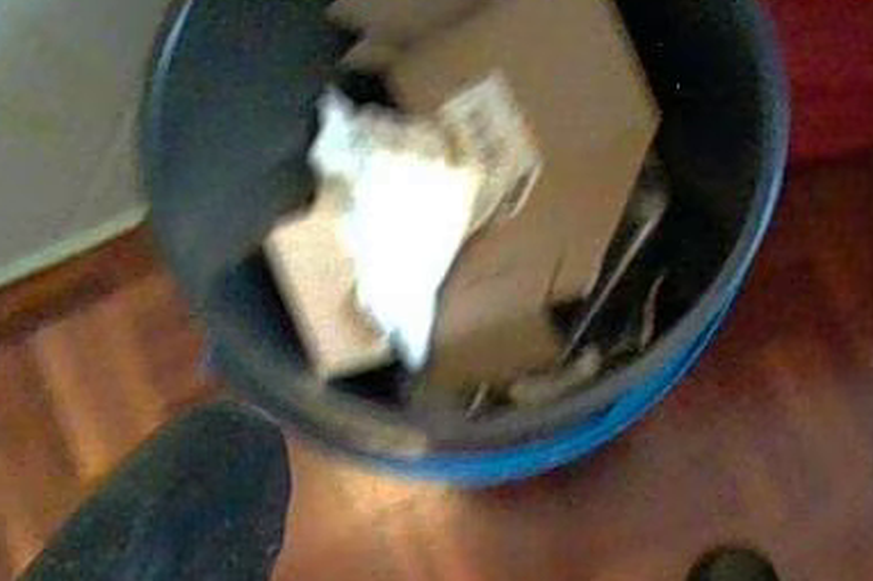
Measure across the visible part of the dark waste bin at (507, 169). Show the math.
Real size ≈ 30.4 cm
Edges: (144, 169), (782, 169)
Size in pixels = 782 - 144 = 638 px
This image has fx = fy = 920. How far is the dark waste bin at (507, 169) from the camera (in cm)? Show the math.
Distance from the camera = focal length · real size / size in pixels = 920 · 30.4 / 638 = 43.8 cm
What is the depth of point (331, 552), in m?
0.665
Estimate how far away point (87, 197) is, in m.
0.655
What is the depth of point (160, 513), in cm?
7.5
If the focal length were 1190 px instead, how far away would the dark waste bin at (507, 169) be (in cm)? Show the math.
Distance from the camera = focal length · real size / size in pixels = 1190 · 30.4 / 638 = 56.7 cm
